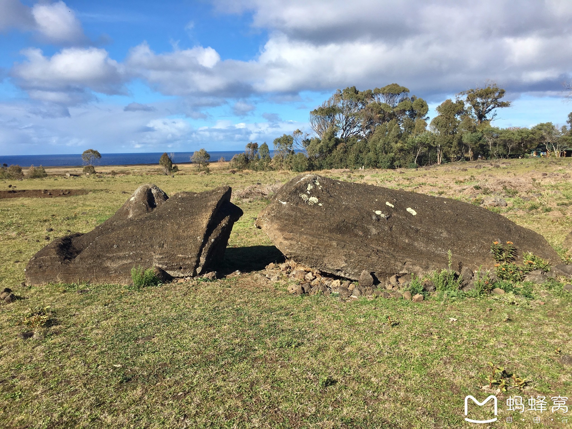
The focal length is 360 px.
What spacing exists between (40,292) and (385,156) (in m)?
45.5

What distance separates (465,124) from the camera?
58.0 meters

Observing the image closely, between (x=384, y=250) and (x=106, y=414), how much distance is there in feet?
20.3

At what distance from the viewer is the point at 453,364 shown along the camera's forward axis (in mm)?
5195

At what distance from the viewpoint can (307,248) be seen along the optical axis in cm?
836

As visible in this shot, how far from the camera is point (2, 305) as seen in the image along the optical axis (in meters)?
7.63

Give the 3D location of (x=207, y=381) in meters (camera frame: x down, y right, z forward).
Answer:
(2.26, -1.06, 4.91)

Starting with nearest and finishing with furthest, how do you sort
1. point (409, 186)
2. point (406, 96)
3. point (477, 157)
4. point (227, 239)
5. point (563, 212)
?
1. point (227, 239)
2. point (563, 212)
3. point (409, 186)
4. point (477, 157)
5. point (406, 96)

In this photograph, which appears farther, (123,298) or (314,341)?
(123,298)

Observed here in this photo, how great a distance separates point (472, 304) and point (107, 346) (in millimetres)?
6792

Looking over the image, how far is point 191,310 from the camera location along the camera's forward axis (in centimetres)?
735

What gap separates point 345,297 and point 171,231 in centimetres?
453

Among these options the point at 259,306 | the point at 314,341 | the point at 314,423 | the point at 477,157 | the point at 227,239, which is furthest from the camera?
the point at 477,157

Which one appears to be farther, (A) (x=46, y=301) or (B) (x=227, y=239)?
(B) (x=227, y=239)

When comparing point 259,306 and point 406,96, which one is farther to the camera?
point 406,96

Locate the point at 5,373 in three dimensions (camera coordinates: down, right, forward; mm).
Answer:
(2280, -4010, 5195)

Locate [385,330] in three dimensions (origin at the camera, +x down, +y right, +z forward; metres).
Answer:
(2.01, 1.73, 6.30)

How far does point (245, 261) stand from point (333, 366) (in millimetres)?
6241

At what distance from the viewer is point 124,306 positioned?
7.59 m

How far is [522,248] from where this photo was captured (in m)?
8.64

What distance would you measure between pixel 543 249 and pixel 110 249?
1049 centimetres

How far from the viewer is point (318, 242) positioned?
8.32m

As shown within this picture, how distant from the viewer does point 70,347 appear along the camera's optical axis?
5.91 meters
